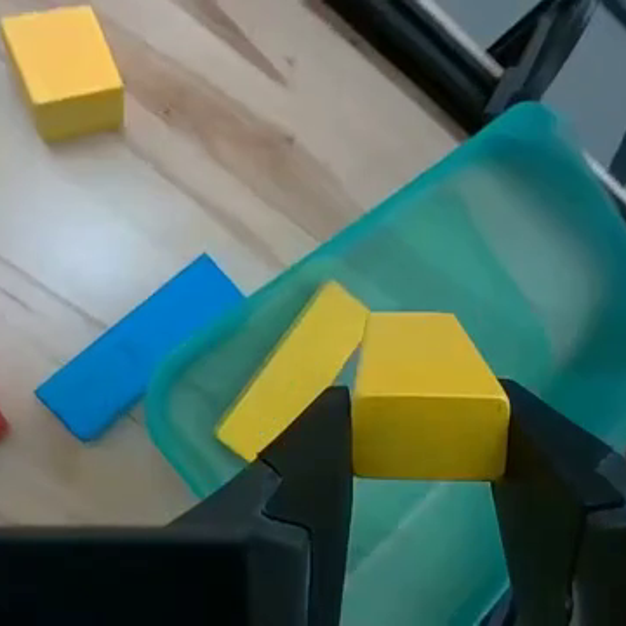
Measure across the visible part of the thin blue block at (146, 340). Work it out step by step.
Real span: about 7.4 cm
Edge pixels: (61, 418), (221, 273)
Span in pixels = sqrt((221 - 61)^2 + (418 - 273)^2) = 216 px
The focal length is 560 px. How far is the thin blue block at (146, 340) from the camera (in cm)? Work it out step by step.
Depth = focal length * real span / span in pixels = 560 * 7.4 / 216 = 19.2 cm
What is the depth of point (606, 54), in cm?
151.1
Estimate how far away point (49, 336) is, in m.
0.204
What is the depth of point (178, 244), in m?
0.225
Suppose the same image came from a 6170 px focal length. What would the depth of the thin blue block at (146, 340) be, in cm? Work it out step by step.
Depth = focal length * real span / span in pixels = 6170 * 7.4 / 216 = 211.4 cm
